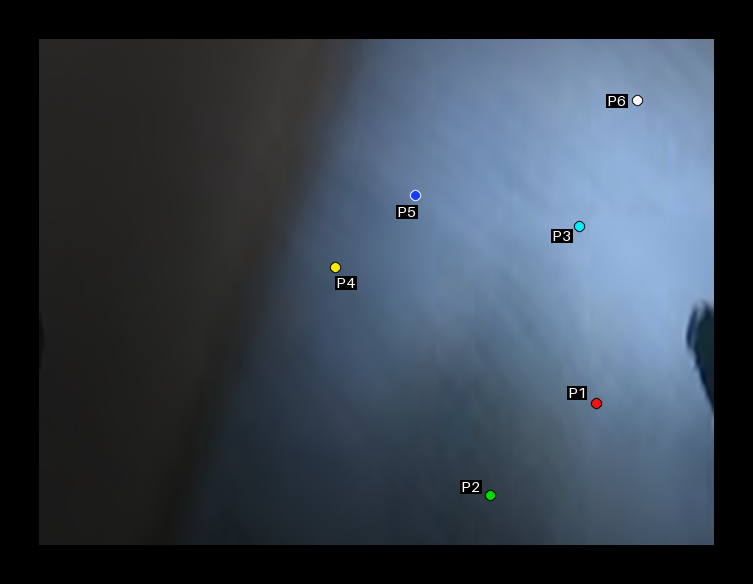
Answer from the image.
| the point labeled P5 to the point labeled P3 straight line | 1.1in. |
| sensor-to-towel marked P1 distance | 6.2in. |
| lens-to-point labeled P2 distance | 6.0in. |
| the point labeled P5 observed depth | 6.7in. |
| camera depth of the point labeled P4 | 6.5in. |
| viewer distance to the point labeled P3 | 6.6in. |
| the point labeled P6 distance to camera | 6.9in. |
